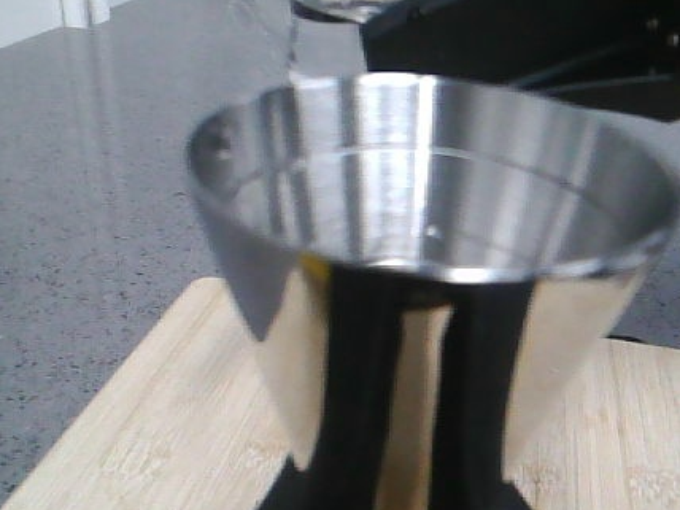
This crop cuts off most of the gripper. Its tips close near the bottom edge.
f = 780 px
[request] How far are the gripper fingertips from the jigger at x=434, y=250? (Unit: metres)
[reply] Something like 0.044 metres.
